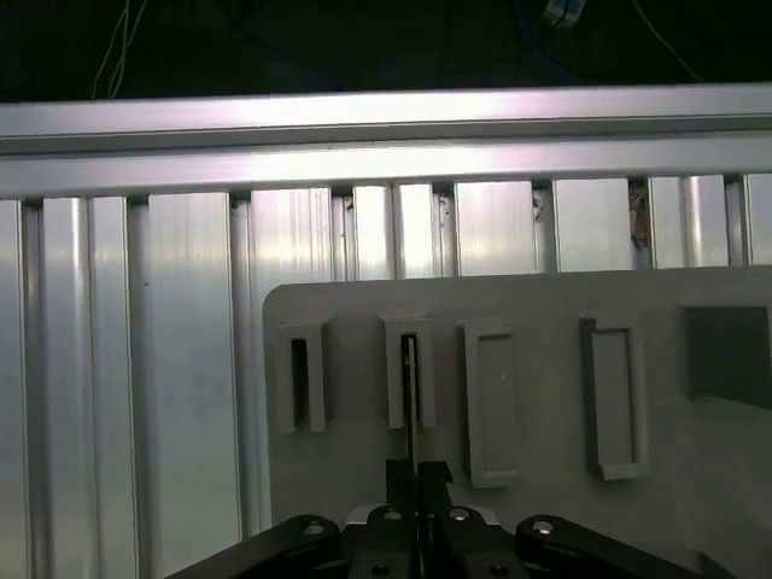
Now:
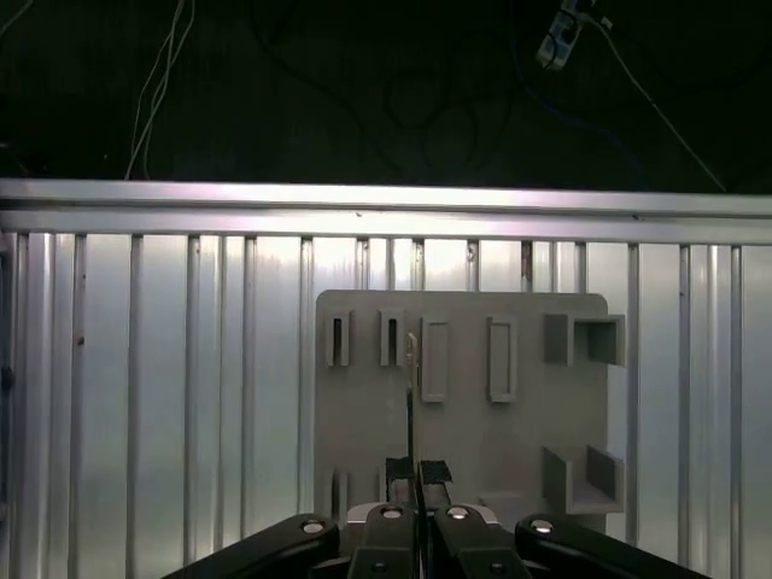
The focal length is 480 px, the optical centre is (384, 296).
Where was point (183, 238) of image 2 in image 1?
[14, 205]
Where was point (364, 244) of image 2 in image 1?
[347, 200]
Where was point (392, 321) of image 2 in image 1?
[408, 337]
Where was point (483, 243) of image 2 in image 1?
[559, 185]
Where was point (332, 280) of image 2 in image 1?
[290, 266]
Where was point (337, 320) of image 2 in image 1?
[298, 342]
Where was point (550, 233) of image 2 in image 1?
[682, 162]
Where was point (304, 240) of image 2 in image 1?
[237, 198]
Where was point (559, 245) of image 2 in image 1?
[694, 182]
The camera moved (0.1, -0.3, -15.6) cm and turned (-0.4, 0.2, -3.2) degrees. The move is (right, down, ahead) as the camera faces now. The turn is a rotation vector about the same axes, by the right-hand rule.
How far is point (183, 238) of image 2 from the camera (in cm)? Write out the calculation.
In image 1: (14, 205)
Lens distortion: small
With the camera's turn undone = (14, 205) rotated by (0.4, -0.2, 3.2) degrees = (17, 181)
Shift in x = 17 - 183 = -166 px
Pixels from centre = 17 - 384 = -367 px
Depth = (focal length × move right - pixels from centre × move ahead) / shift = (480 × 0.1 - (-367) × (-15.6)) / (-166) = (48 - 5725.2) / (-166) = -5677.2 / (-166) = 34.2 cm
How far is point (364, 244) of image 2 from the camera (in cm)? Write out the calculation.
In image 1: (347, 200)
Lens distortion: small
With the camera's turn undone = (347, 200) rotated by (0.4, -0.2, 3.2) degrees = (351, 195)
Shift in y = 195 - 244 = -49 px
Pixels from centre = 195 - 296 = -101 px
Depth = (focal length × move down - pixels from centre × move ahead) / shift = (480 × (-0.3) - (-101) × (-15.6)) / (-49) = (-144 - 1575.6) / (-49) = -1719.6 / (-49) = 35.1 cm
